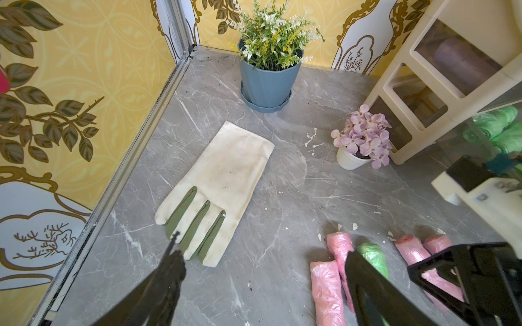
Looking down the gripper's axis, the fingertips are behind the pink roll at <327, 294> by 0.089 m.
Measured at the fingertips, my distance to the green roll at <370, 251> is 0.278 m.
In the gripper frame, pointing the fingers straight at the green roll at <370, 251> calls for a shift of 0.173 m to the right and 0.170 m down.
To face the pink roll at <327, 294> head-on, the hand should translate 0.093 m to the right and 0.196 m down.
